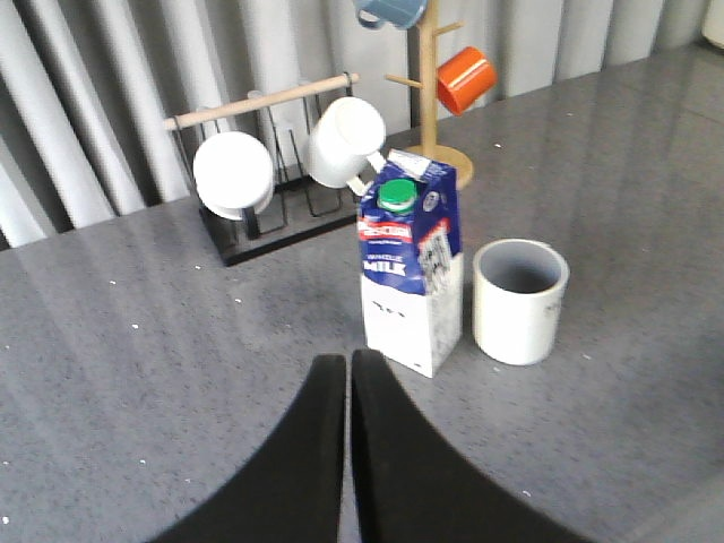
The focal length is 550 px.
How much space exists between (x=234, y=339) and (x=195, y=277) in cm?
12.7

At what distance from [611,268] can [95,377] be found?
1.902ft

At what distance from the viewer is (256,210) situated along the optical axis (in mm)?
663

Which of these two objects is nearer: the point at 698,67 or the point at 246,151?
the point at 246,151

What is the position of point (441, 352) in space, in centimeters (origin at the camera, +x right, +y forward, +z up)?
(7.9, 55.2, -10.5)

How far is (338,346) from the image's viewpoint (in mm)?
590

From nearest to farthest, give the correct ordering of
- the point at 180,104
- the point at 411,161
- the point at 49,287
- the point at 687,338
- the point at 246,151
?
1. the point at 411,161
2. the point at 687,338
3. the point at 246,151
4. the point at 49,287
5. the point at 180,104

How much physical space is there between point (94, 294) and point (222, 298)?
0.529 ft

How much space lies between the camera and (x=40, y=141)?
0.72 meters

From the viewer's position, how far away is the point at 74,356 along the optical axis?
0.60 metres

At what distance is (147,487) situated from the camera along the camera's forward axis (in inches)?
18.99

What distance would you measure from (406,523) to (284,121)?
754mm

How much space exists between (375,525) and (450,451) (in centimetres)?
1.5

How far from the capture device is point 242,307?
0.65m

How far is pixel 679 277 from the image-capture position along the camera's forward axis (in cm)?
62.1

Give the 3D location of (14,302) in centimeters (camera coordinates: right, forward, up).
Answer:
(-42.3, 68.0, -6.8)

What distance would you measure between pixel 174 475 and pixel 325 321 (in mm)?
215

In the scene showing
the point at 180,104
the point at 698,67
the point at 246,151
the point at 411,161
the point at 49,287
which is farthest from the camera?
the point at 698,67

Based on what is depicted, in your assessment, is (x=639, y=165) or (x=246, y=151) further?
(x=639, y=165)

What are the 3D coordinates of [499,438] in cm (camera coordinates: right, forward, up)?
(12.2, 49.6, -17.0)

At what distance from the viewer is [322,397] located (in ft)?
0.30

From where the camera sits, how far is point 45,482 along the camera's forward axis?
49.2cm

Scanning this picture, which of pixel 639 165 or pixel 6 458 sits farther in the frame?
pixel 639 165
